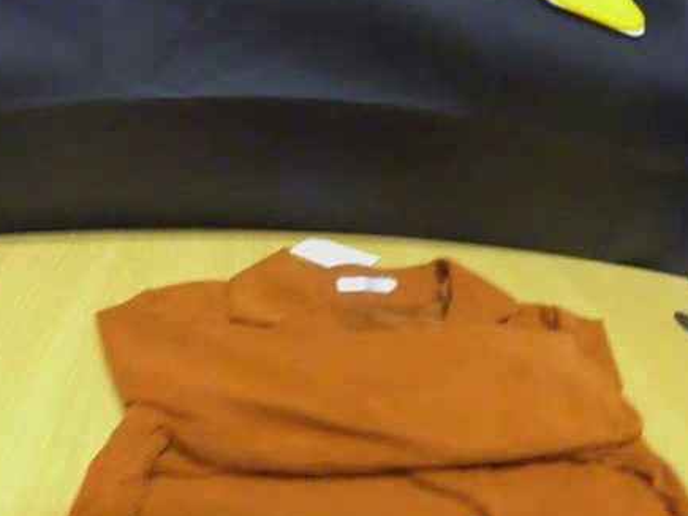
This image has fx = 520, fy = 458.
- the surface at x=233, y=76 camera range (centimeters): 40.7
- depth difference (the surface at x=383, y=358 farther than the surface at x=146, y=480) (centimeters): 8.7
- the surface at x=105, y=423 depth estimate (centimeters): 25.1
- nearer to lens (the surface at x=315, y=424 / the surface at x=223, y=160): surface at x=315, y=424
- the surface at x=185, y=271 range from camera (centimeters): 42.7
